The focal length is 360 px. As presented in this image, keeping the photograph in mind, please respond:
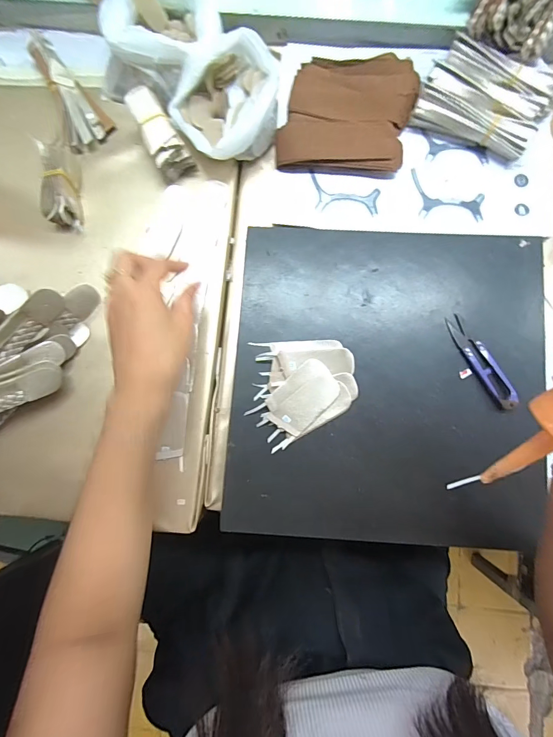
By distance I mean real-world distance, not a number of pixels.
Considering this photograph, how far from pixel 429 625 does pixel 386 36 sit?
25.30 inches

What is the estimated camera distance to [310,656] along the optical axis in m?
0.327

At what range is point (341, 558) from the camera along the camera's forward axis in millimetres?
398

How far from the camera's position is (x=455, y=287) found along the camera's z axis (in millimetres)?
362

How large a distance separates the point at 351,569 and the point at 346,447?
0.147 meters

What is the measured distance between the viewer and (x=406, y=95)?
0.390 metres

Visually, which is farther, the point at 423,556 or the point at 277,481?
the point at 423,556

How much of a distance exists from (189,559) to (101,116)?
1.704 feet

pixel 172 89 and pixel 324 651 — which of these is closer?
pixel 324 651

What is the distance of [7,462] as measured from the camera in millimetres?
369

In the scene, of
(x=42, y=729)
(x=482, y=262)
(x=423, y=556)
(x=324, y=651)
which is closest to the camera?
(x=42, y=729)

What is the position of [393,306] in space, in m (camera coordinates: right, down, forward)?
(0.117, -0.062, 0.361)

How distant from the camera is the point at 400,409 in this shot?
0.353 metres

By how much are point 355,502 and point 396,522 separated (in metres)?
0.041

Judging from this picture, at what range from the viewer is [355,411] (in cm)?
35.3

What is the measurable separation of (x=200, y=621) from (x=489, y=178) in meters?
0.569

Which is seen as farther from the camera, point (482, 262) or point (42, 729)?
point (482, 262)

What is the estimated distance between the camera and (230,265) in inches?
15.65

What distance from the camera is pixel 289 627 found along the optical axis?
0.351 meters

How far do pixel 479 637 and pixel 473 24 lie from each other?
126.3 centimetres

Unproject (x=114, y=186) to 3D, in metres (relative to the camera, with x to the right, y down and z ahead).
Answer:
(-0.179, -0.201, 0.401)

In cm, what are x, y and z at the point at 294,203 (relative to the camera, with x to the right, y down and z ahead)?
(2.0, -18.2, 40.0)

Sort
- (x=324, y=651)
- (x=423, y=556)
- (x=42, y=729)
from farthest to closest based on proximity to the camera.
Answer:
1. (x=423, y=556)
2. (x=324, y=651)
3. (x=42, y=729)
